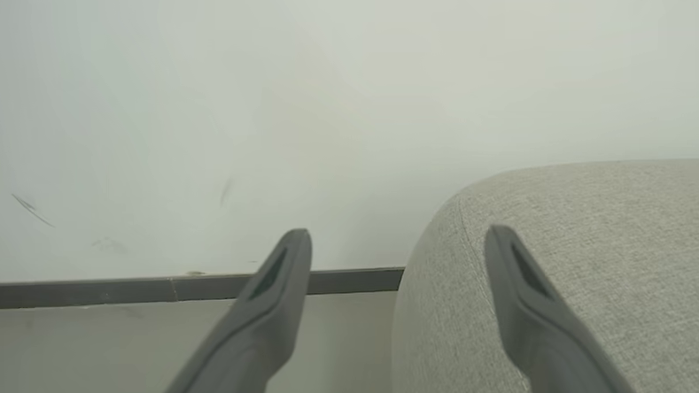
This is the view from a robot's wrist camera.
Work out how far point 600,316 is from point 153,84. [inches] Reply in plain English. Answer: The distance from point 600,316 to point 153,84 is 22.2in.
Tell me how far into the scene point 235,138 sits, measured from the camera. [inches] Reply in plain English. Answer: In camera coordinates, point 235,138 has a depth of 24.6in.
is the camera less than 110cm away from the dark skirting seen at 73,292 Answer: yep
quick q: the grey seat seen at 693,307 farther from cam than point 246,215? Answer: nope
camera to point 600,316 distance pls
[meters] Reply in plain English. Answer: The distance from the camera to point 600,316 is 0.208m.
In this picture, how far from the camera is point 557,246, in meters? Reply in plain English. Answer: The camera sees point 557,246 at a depth of 0.260m.
